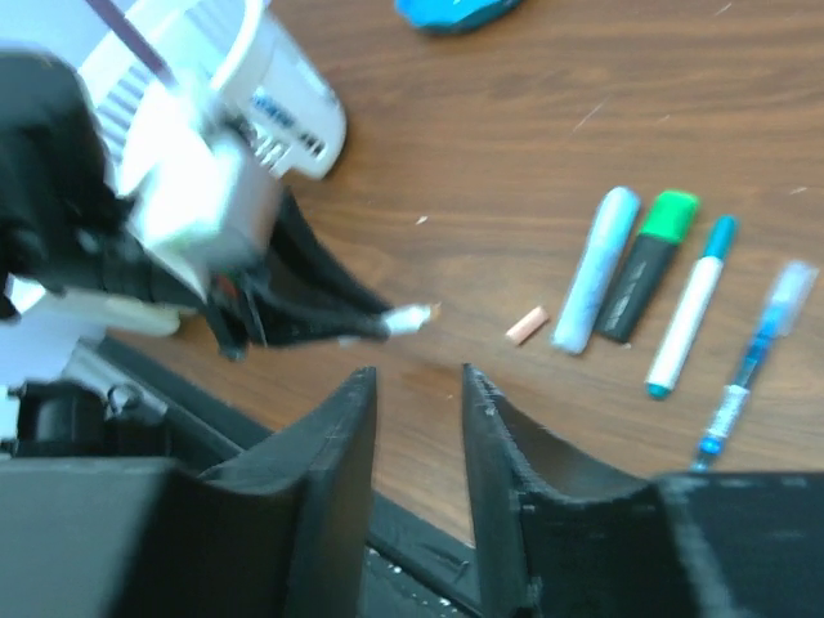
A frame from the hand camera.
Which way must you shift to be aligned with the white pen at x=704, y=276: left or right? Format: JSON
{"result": "right"}

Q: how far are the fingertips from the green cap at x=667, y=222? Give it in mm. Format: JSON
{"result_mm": 252}

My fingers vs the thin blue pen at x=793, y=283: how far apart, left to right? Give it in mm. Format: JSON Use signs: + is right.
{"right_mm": 216}

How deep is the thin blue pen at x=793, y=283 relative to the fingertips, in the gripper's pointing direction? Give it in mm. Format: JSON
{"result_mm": 118}

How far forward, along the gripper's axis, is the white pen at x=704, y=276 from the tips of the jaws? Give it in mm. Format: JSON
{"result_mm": 137}

